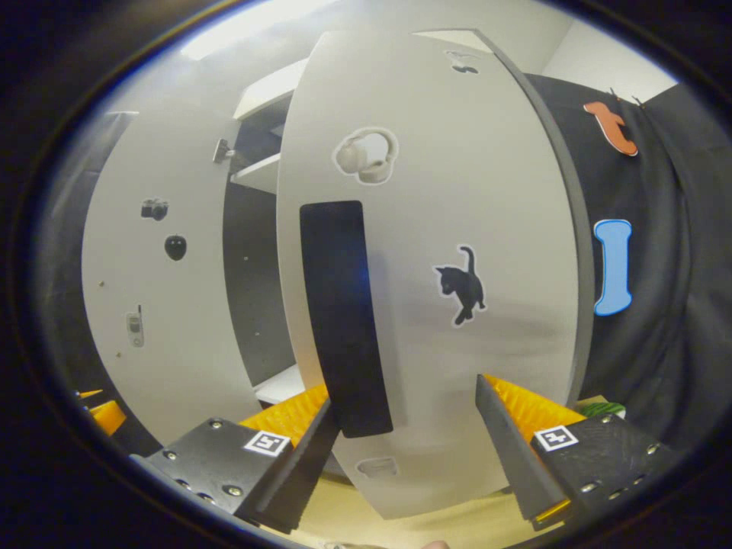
Q: Determine whether point (428, 444) is positioned at a distance of less than 10 in from the camera.
A: Yes.
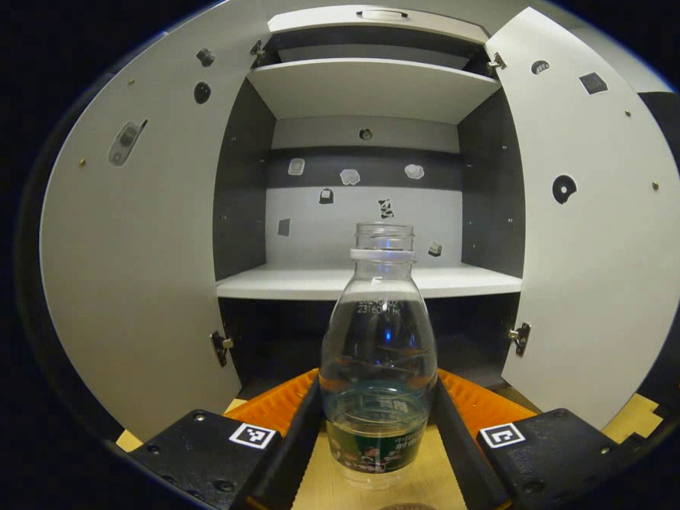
Q: Determine whether point (242, 432) is positioned at a distance of less than 1.8 in from the camera.
A: No.
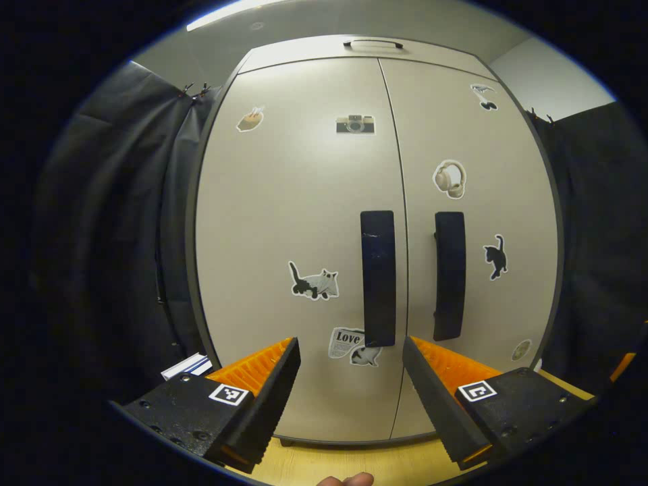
Q: Determine whether the cabinet at (295, 202) is positioned at a distance of less than 20 in from the camera.
A: Yes.
